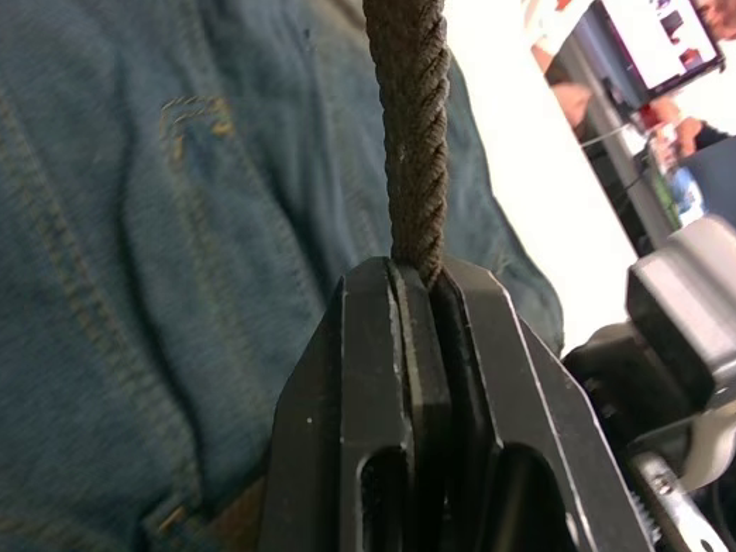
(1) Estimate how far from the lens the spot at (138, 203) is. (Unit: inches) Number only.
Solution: 7.2
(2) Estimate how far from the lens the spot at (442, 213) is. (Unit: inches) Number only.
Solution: 3.2
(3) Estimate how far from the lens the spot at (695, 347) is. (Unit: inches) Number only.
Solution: 5.5
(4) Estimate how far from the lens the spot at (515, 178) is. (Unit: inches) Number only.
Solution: 18.6
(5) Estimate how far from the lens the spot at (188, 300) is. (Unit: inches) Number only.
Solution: 7.2
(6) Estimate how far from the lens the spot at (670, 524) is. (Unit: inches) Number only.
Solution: 6.5
